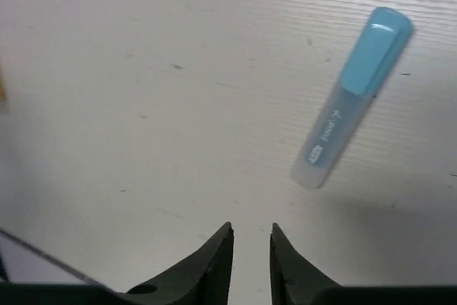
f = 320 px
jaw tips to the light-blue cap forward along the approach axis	94 millimeters
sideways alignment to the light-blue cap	Right: 71 millimeters
